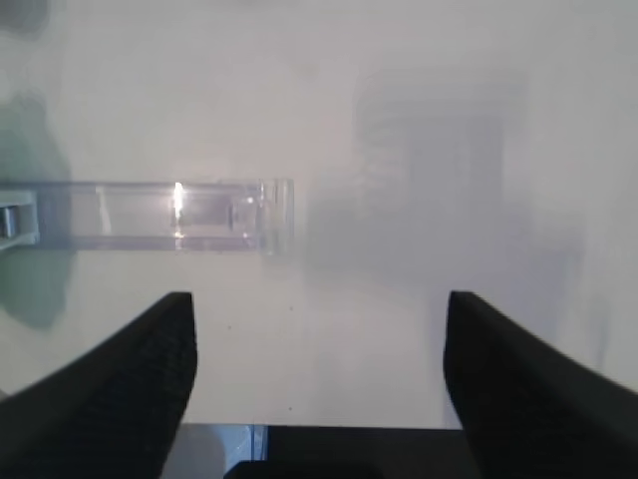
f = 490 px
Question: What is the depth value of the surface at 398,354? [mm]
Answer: ~271mm

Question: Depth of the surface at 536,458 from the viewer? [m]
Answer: ~0.076m

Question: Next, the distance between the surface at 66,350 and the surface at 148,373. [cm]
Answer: ~20.6cm

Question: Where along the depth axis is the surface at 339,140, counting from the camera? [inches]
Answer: ~9.9in

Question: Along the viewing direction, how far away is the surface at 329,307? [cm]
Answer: ~26.5cm

